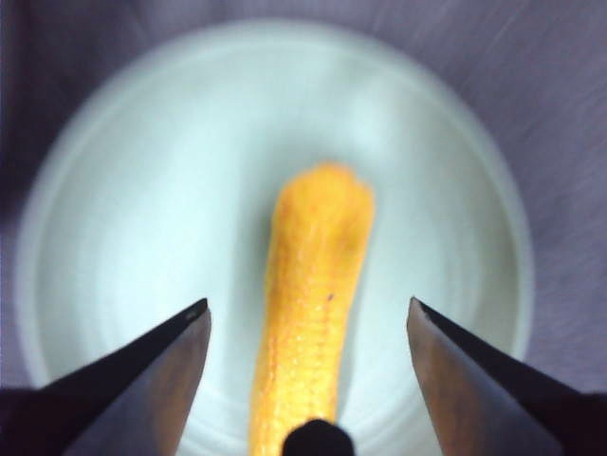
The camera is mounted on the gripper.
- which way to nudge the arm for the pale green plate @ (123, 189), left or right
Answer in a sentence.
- The answer is left.
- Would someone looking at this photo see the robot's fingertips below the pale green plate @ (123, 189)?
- Yes.
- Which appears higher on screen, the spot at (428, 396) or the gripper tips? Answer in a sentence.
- The gripper tips are higher in the shot.
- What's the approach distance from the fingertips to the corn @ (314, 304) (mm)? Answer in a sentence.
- I'd say 22 mm.
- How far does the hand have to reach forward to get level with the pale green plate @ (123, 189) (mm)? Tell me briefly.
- The pale green plate @ (123, 189): 57 mm.
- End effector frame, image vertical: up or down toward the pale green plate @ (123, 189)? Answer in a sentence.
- The gripper should go up.
